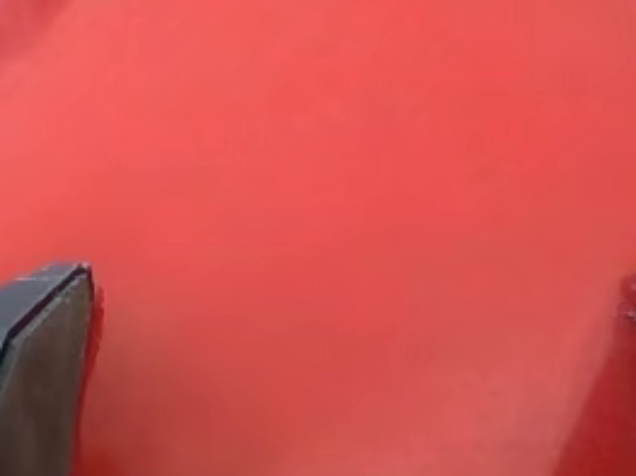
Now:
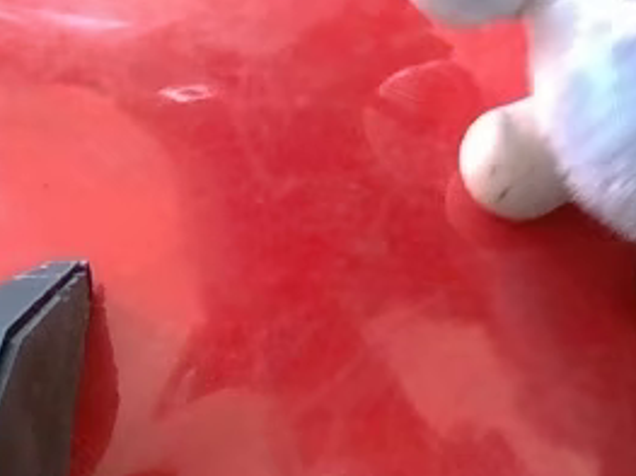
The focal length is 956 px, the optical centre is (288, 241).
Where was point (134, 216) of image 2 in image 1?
[42, 213]
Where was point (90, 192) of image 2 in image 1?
[0, 187]
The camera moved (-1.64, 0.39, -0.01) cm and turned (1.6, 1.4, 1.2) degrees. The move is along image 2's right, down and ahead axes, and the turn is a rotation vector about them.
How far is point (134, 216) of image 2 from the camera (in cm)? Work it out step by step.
In image 1: (42, 213)
Lens distortion: small
Corrected for the turn = (42, 213) rotated by (-1.6, -1.4, -1.2) degrees = (17, 245)
Disparity in x = 17 - 134 = -117 px
Pixels from centre = 17 - 288 = -271 px
Depth = (focal length · move right - pixels from centre · move ahead) / disparity = (956 · (-1.64) - (-271) · (-0.01)) / (-117) = (-1567.84 - 2.71) / (-117) = -1570.55 / (-117) = 13.4 cm
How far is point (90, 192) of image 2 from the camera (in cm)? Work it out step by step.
In image 1: (0, 187)
Lens distortion: small
Corrected for the turn = (0, 187) rotated by (-1.6, -1.4, -1.2) degrees = (-26, 220)
Disparity in x = -26 - 90 = -116 px
Pixels from centre = -26 - 288 = -314 px
Depth = (focal length · move right - pixels from centre · move ahead) / disparity = (956 · (-1.64) - (-314) · (-0.01)) / (-116) = (-1567.84 - 3.14) / (-116) = -1570.98 / (-116) = 13.5 cm
